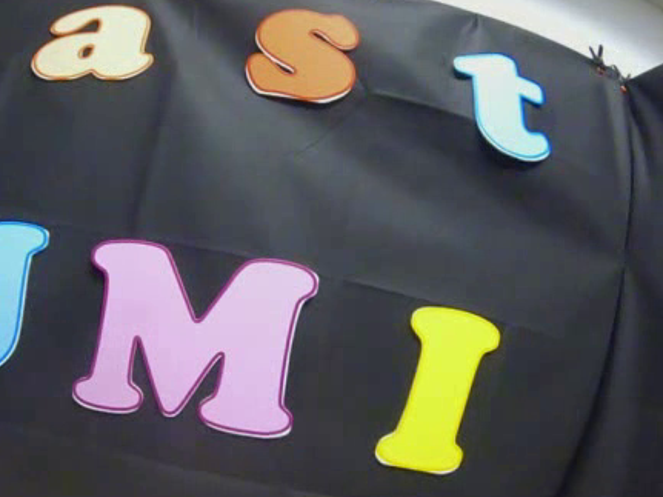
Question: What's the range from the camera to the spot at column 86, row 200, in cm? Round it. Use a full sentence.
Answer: The distance between the lens and the spot at column 86, row 200 is 72 cm.

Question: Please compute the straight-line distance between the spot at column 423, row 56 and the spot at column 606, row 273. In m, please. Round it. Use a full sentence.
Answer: From the spot at column 423, row 56 to the spot at column 606, row 273 it is 0.55 m.

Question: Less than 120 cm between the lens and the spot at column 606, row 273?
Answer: yep

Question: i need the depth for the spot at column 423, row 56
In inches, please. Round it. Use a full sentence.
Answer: Along the camera's viewing axis, the spot at column 423, row 56 is 35 in out.

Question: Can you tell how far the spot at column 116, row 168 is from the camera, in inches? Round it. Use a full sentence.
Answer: In camera coordinates, the spot at column 116, row 168 has a depth of 29 in.

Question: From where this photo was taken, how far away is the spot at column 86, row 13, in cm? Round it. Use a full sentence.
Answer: The depth of the spot at column 86, row 13 is 79 cm.

